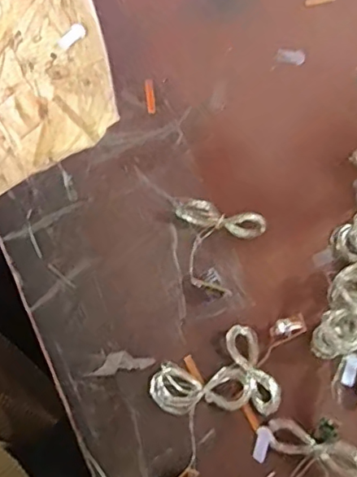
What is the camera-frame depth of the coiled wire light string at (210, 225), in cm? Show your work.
Edge pixels: (211, 203), (211, 292)
Actual size across the line of sight ≈ 5.0 cm
Size in the image = 292 - 203 = 89 px
Focal length ≈ 520 px
Distance from the camera = focal length · actual size / size in the image = 520 · 5.0 / 89 = 29.2 cm
